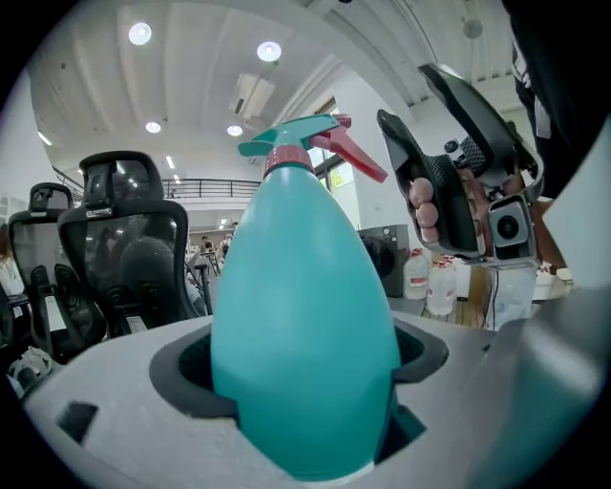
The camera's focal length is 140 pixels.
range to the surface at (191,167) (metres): 4.19
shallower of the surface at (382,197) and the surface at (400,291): surface at (400,291)
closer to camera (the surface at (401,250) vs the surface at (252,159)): surface at (401,250)
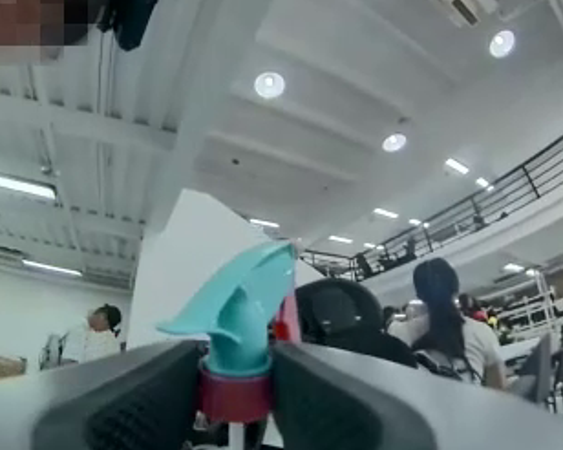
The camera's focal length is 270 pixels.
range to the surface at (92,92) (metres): 1.61
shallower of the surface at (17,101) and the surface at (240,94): surface at (17,101)
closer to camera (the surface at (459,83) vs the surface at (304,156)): surface at (459,83)
